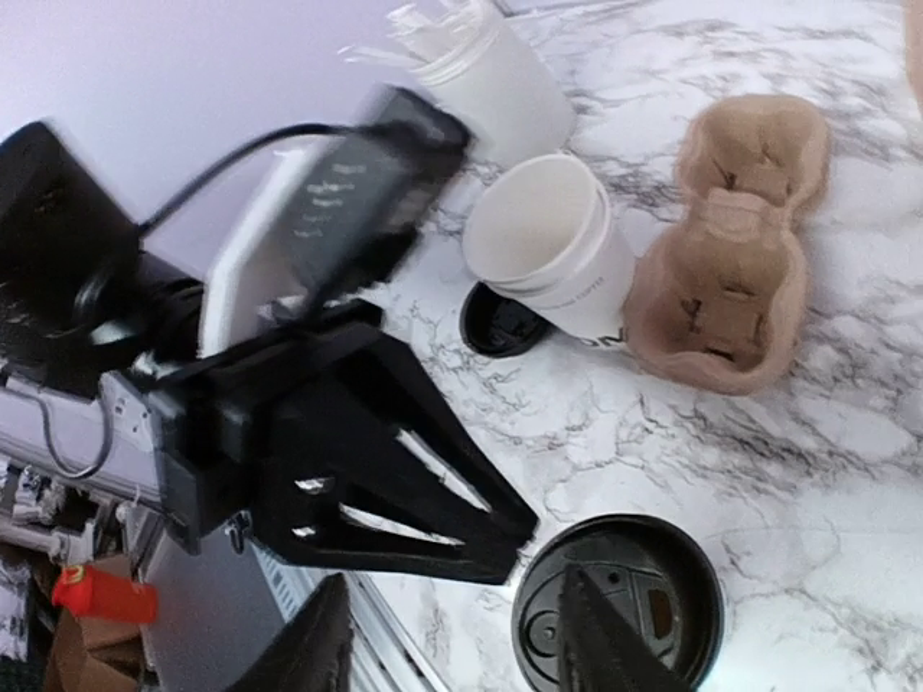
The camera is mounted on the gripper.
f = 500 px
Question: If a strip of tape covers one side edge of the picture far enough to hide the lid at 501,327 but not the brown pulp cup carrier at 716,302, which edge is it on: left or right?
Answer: left

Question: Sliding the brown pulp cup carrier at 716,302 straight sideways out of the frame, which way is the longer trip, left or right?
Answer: left

